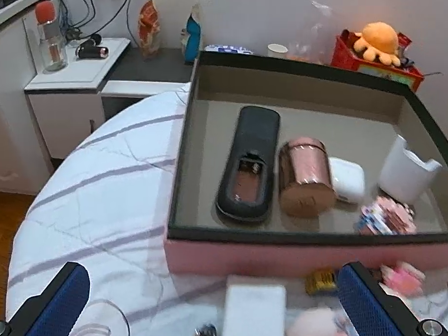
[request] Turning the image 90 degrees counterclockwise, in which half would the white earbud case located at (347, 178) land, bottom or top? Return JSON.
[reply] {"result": "top"}
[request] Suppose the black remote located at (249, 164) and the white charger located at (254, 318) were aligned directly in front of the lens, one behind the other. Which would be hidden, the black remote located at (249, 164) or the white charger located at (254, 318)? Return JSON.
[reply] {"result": "the black remote"}
